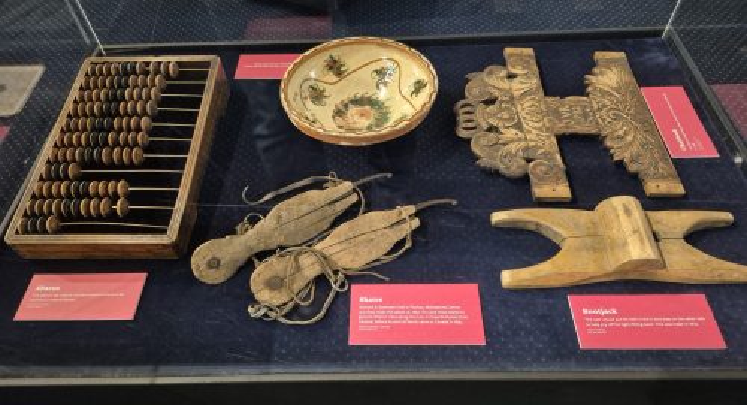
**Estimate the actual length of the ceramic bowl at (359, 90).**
It comes to about 28 cm.

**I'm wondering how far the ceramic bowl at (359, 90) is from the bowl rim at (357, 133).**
approx 19 cm

